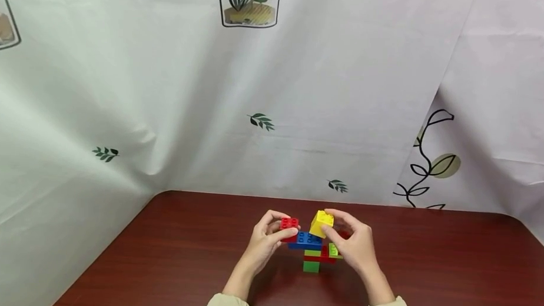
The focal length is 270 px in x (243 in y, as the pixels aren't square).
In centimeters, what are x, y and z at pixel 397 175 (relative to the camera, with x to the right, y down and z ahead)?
(31.9, 6.3, 65.6)

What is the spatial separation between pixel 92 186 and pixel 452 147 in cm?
77.8

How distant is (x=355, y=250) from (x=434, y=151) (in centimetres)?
37.0

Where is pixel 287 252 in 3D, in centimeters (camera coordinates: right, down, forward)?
(3.3, 24.1, 58.0)

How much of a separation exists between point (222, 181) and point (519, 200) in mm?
738

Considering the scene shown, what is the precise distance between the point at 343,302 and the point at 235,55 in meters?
0.562

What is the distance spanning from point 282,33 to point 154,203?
0.595m

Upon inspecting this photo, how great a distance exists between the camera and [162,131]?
670mm

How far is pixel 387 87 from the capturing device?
1.779 feet

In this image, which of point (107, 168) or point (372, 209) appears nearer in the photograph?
point (107, 168)

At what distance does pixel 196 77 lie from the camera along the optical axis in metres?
0.589

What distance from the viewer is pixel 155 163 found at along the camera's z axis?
2.330ft

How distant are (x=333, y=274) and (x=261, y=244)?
0.189 meters

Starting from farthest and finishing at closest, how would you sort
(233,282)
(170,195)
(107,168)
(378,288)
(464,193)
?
1. (170,195)
2. (464,193)
3. (107,168)
4. (233,282)
5. (378,288)

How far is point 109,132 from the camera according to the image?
59.8cm

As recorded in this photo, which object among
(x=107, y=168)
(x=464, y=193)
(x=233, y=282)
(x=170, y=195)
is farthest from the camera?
(x=170, y=195)

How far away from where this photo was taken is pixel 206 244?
2.104 ft

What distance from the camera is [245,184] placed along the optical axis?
2.450 feet

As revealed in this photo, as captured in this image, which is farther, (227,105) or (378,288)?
(227,105)

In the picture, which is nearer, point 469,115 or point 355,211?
point 469,115

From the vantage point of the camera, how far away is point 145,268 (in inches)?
22.04

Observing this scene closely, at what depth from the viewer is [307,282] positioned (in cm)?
51.7

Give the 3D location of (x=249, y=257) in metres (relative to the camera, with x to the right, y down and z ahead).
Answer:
(-0.037, 0.192, 0.444)
